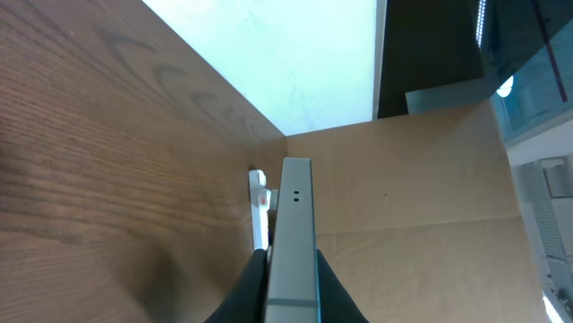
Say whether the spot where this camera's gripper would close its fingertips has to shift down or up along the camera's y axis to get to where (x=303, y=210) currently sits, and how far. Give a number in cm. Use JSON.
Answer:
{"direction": "up", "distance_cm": 1.8}

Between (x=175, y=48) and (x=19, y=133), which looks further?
(x=175, y=48)

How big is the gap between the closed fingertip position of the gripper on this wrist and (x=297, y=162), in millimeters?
47

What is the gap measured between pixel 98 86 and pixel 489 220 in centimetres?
109.8

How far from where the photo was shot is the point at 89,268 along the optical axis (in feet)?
0.983

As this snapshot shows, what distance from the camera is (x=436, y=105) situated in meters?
1.070

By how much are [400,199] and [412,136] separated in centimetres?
23.4

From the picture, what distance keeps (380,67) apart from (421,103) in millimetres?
424

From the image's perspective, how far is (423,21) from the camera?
796 mm

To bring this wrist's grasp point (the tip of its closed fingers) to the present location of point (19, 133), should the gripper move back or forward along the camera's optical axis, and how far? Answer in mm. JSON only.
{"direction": "forward", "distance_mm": 159}

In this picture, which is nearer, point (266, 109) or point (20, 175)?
point (20, 175)

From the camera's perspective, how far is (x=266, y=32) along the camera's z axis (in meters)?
0.557

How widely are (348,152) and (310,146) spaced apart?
6.13 inches

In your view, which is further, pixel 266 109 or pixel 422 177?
pixel 422 177

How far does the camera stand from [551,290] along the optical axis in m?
2.693

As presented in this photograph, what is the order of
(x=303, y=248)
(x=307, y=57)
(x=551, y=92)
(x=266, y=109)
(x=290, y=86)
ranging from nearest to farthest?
(x=303, y=248), (x=307, y=57), (x=290, y=86), (x=266, y=109), (x=551, y=92)

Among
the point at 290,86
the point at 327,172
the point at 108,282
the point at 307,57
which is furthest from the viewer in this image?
the point at 327,172

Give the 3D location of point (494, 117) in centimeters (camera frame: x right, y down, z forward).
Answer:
(71.0, -15.4, 99.3)

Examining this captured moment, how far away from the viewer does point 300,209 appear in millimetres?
96

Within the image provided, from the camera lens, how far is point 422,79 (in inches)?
40.90

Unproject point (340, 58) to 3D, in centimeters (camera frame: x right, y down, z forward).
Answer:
(12.1, -24.0, 67.7)

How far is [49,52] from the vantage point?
11.47 inches

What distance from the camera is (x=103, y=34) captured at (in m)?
0.361

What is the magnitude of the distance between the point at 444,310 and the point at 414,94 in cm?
75.4

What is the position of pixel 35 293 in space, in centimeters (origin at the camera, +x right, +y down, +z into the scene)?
(-21.9, 11.4, 24.9)

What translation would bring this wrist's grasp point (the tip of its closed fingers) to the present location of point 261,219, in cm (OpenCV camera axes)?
(-6.9, 11.6, 66.3)

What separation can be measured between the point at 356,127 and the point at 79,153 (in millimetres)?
968
